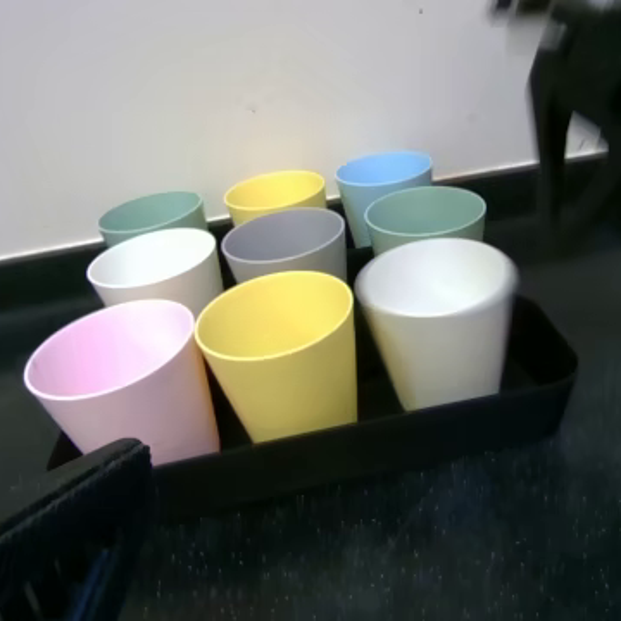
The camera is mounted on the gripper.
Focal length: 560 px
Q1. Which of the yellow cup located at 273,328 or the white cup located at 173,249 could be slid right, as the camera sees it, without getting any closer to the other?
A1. the yellow cup

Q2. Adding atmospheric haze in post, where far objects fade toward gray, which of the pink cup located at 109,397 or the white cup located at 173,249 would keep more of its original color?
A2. the pink cup

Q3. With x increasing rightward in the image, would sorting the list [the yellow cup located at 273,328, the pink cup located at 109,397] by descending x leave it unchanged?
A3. yes

